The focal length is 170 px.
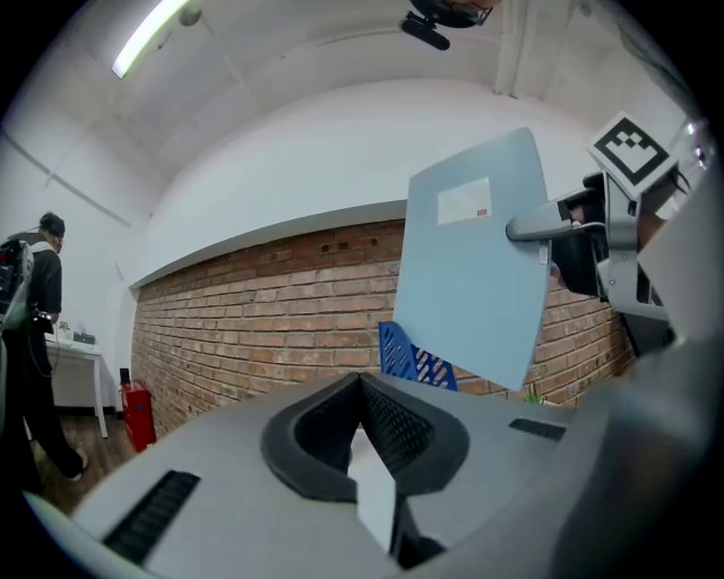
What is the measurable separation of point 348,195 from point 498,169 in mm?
455

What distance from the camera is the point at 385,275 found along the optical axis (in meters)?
0.576

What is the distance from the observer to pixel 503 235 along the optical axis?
6.39 inches

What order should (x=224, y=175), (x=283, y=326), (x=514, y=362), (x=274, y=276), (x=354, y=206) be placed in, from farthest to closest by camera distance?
(x=224, y=175) > (x=274, y=276) > (x=283, y=326) > (x=354, y=206) > (x=514, y=362)

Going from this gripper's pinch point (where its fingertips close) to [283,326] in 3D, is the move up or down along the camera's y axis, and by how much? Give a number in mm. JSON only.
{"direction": "down", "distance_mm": 84}

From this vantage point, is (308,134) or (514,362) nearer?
(514,362)

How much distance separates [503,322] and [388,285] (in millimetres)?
418

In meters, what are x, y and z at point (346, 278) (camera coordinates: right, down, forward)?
(-0.053, -0.038, 0.599)

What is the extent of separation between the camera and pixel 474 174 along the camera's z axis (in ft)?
0.639

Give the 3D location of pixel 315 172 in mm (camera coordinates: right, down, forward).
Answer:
(-188, -475, 600)

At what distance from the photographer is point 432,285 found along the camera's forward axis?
25.0cm

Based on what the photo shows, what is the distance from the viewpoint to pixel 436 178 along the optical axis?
26.2cm

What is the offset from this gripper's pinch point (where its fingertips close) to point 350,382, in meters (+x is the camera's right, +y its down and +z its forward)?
(-0.015, 0.002, -0.016)

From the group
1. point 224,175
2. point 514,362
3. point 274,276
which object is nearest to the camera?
point 514,362

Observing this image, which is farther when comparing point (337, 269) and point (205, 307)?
point (205, 307)

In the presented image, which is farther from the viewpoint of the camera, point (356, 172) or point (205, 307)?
point (205, 307)

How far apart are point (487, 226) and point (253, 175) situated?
1.027 m

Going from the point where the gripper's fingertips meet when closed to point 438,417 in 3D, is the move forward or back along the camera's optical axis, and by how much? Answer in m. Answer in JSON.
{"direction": "back", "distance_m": 0.056}

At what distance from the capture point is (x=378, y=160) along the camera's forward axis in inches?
21.89

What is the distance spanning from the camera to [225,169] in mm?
849

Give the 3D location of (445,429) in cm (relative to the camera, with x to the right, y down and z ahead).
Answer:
(3.0, 5.0, 4.8)

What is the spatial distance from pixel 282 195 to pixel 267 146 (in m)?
0.605

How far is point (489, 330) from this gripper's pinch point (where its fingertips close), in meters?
0.151

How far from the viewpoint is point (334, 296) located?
0.590 meters

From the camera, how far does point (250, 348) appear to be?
0.597 meters

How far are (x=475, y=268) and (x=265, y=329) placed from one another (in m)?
0.692

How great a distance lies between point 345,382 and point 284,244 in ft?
2.411
